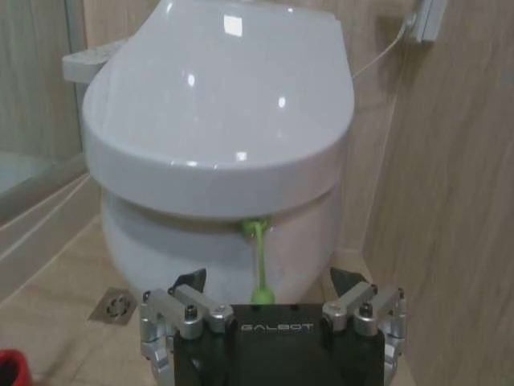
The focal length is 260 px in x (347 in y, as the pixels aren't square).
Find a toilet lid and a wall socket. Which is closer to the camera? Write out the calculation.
Toilet lid: pixel (188, 145), depth: about 20.9 cm
Wall socket: pixel (427, 16), depth: about 67.1 cm
Depths: 20.9 < 67.1
Closer to the camera: toilet lid
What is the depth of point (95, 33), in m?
0.815
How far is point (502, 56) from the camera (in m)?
0.472
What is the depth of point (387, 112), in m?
0.818
